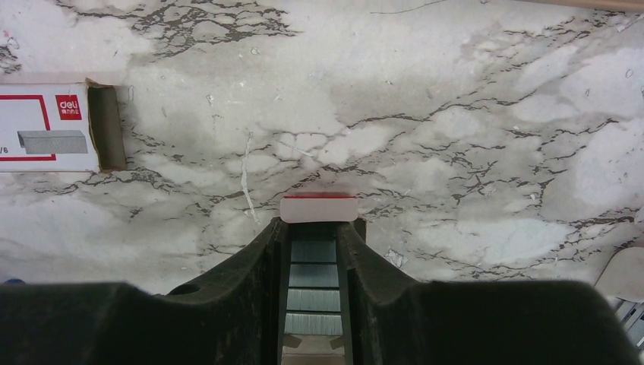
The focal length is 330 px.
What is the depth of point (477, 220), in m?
0.161
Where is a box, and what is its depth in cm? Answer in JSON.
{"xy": [61, 136], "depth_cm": 13.5}
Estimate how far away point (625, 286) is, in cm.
15.5
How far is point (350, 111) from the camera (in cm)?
14.9
